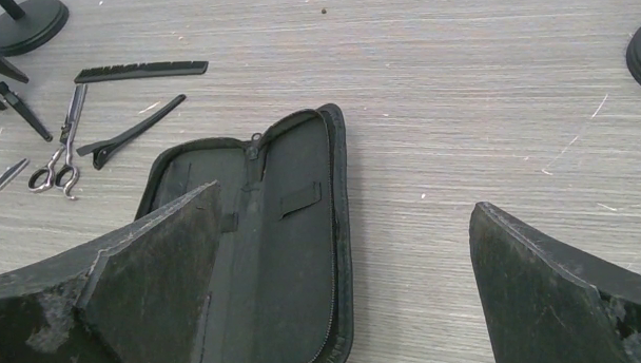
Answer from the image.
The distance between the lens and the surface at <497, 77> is 398 mm.
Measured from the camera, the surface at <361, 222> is 357 mm away.
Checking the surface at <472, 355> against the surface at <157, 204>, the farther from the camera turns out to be the surface at <157, 204>.
